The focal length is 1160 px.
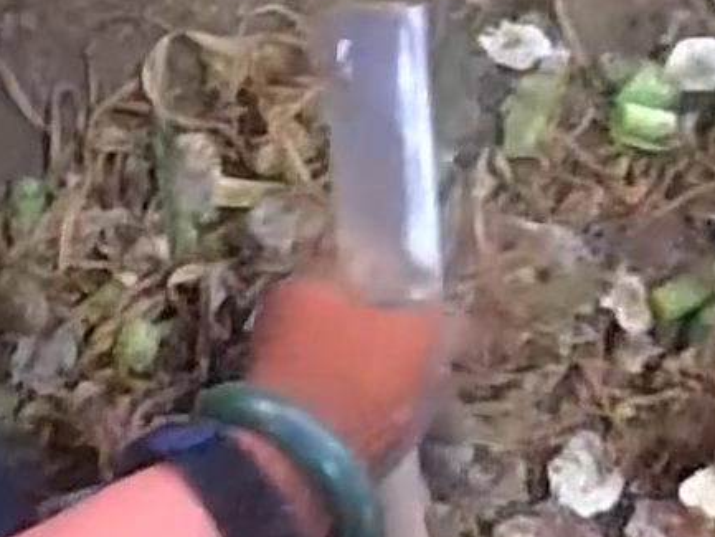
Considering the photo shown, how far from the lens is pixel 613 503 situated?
1.933 feet

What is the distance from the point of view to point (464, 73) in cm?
57.2

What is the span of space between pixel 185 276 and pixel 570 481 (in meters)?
0.213

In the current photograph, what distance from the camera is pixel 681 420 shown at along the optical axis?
603mm

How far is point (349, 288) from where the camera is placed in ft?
1.347

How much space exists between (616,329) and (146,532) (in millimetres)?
312

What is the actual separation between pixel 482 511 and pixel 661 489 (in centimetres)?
8.8

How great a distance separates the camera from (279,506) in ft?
1.144

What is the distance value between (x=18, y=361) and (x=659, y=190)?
320mm

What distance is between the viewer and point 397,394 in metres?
0.367

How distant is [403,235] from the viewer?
0.429 meters

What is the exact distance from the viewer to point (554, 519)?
1.897ft

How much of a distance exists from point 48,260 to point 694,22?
34.1cm

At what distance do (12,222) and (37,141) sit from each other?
50mm

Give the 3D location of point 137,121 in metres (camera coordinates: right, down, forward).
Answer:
(-0.107, -0.072, 0.556)

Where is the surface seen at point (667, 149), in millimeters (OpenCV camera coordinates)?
(149, -59, 588)

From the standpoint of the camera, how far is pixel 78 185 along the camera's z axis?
54.8cm

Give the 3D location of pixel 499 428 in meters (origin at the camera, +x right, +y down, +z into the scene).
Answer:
(0.066, 0.076, 0.578)
